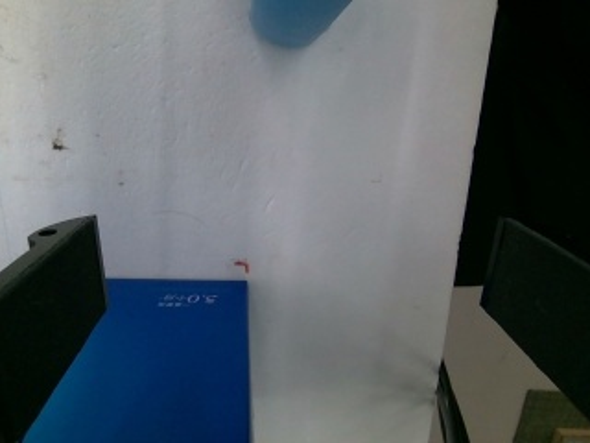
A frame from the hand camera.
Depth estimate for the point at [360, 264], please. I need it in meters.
0.275 m

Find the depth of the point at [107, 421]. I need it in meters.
0.141 m

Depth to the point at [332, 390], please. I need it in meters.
0.299 m

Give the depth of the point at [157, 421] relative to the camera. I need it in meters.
0.144 m

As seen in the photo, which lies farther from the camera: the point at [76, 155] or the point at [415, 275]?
the point at [415, 275]

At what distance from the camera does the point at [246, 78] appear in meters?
0.233 m

